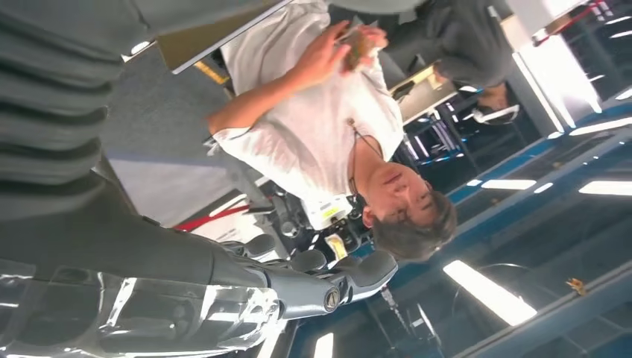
Out of the point at (207, 42) and the point at (359, 236), which is closer in? Answer in a sentence. Answer: Weighing the point at (207, 42) against the point at (359, 236) for camera distance, the nearer is the point at (207, 42).
camera to the point at (560, 326) distance pls
[metres] Answer in a sentence. Answer: Seen from the camera, the point at (560, 326) lies at a depth of 1.93 m.
Along the viewing direction, how far away is the point at (581, 318)? [metres] Answer in a sentence. Answer: From the lens, the point at (581, 318) is about 1.90 m away.
Looking at this photo, what's the depth of the point at (426, 337)? [metres] Answer in a sentence. Answer: The point at (426, 337) lies at roughly 1.92 m from the camera.
Calculate the distance from the point at (581, 318) to the point at (207, 42). [metres] Answer in a sentence. Answer: The direct distance between the point at (581, 318) and the point at (207, 42) works out to 2.52 m.
